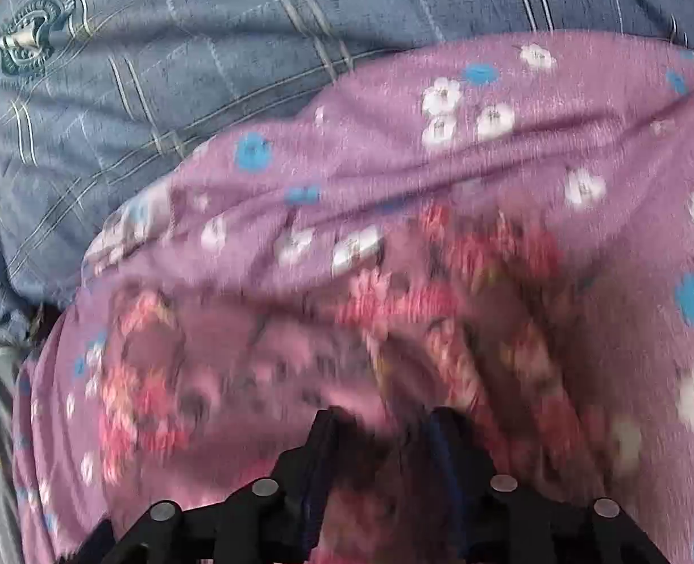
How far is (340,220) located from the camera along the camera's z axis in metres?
0.171

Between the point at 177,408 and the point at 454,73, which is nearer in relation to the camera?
the point at 177,408

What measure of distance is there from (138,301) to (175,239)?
0.116 m

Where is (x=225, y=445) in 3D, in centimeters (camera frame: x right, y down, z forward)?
(-4.0, 5.0, 9.7)

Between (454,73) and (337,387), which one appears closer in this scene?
(337,387)

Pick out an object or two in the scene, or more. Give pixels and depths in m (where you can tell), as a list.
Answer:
- mauve garment [404,311]: 0.106 m
- lilac cloth [688,169]

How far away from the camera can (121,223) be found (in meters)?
0.257

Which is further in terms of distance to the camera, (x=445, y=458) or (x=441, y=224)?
(x=441, y=224)

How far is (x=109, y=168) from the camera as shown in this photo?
25.3cm

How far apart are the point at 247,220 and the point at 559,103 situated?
0.591 feet

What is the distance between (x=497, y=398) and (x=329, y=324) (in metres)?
0.055

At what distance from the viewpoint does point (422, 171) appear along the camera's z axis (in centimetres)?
15.7

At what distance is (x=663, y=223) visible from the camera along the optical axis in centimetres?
10.5

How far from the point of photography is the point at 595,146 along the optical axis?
13.1cm

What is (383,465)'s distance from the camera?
0.270 feet

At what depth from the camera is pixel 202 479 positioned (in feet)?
0.295

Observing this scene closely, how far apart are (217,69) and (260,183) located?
11.6cm

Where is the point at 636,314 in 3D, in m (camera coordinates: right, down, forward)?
(0.106, 0.008, 0.096)
